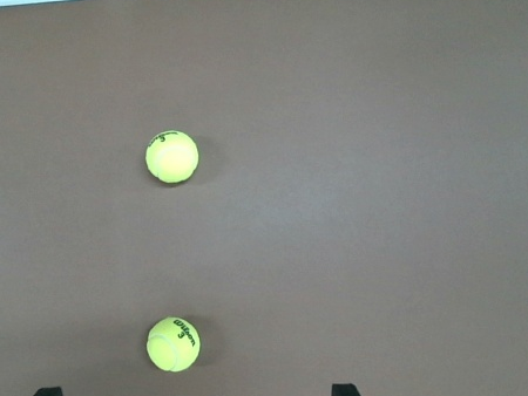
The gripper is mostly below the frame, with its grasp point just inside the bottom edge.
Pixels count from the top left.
### Does the ball seen at <174, 343> lie on the left-hand or right-hand side of the gripper?
Left.

### Tell me whether the jaws would still fall short of the ball seen at <174, 343> once pushed 19 centimetres along their axis. Return a boolean.
True

